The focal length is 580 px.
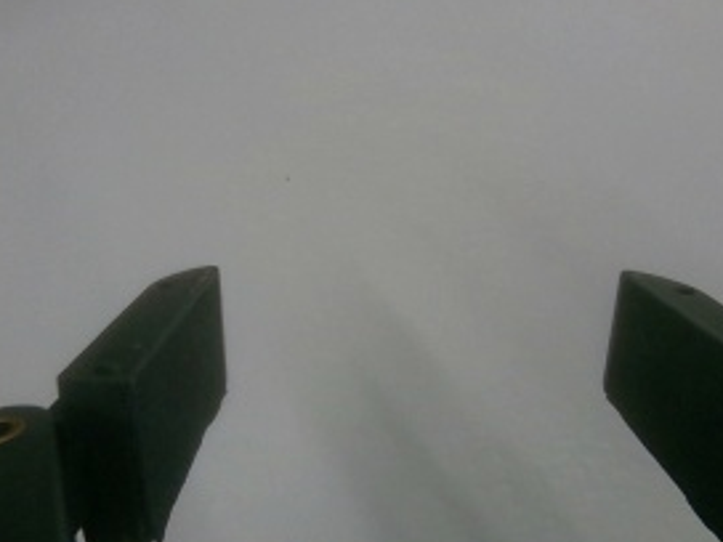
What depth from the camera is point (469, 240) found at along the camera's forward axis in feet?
0.662

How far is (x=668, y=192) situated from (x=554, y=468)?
11.3 centimetres

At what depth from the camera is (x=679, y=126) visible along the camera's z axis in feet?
0.741

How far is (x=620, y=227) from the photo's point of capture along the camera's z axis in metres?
0.203

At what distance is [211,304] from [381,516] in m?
0.093

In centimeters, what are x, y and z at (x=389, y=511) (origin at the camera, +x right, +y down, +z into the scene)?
(0.8, 6.6, 15.9)

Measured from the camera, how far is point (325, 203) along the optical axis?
0.212 m

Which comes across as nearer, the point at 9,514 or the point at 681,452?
the point at 9,514

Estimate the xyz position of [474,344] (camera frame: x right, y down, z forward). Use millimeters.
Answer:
(36, 23, 183)

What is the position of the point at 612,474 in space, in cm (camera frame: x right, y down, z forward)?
(7.1, 5.7, 16.2)

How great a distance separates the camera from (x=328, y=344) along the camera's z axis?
0.604 feet

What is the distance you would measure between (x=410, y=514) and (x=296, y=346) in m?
0.060

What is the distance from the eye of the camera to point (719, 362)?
0.249 feet

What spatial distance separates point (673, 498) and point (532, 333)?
59mm

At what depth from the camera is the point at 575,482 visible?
0.161 meters

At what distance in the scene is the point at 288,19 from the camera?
0.868 ft

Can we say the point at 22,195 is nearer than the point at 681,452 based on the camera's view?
No

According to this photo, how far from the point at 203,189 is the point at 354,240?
0.202ft

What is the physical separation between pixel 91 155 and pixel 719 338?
0.728ft

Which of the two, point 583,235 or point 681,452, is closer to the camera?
point 681,452

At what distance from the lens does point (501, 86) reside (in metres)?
0.239

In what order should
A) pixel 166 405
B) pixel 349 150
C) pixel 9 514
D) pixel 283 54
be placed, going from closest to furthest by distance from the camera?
pixel 9 514 < pixel 166 405 < pixel 349 150 < pixel 283 54

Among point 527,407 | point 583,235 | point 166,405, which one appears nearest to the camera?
point 166,405
